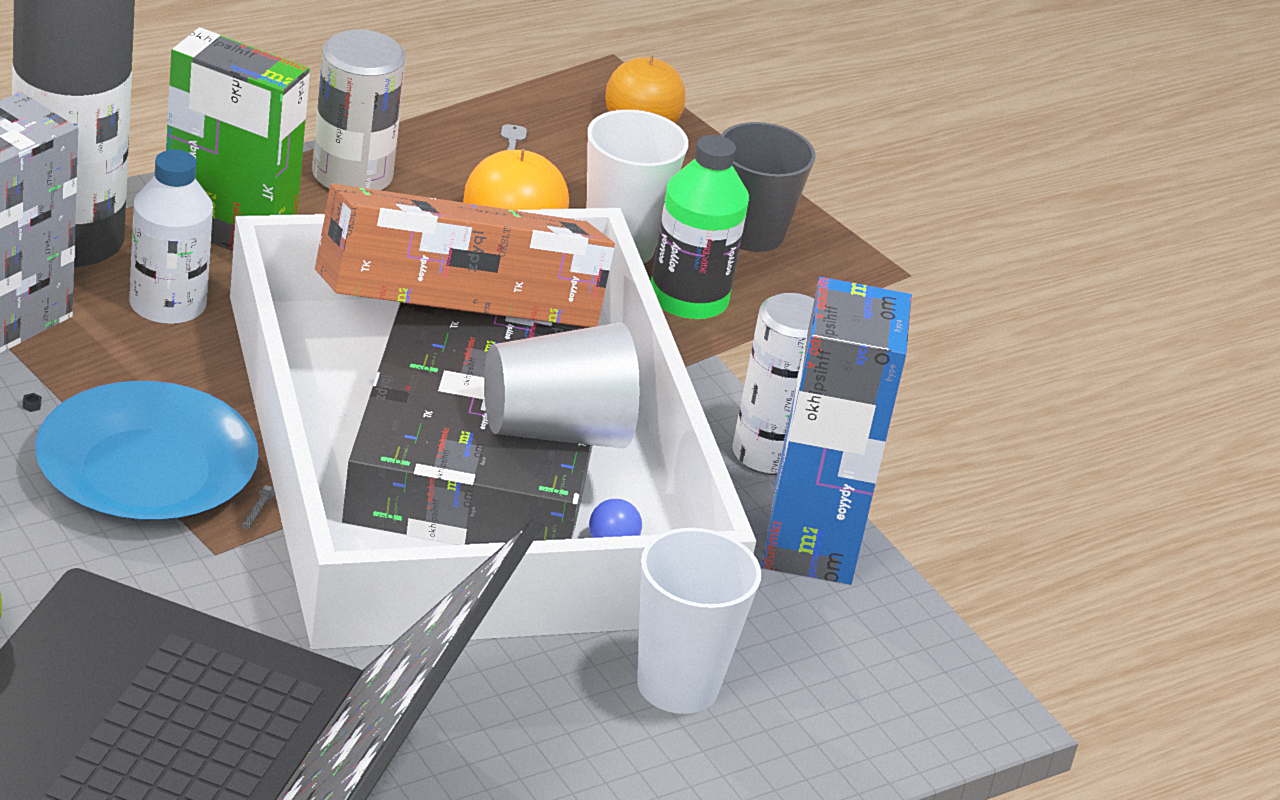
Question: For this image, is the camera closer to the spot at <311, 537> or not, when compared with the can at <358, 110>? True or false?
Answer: true

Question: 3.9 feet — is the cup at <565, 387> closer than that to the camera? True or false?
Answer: false

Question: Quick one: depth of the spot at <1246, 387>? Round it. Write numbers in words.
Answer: thirteen feet

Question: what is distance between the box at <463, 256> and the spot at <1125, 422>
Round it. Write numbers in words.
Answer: six feet

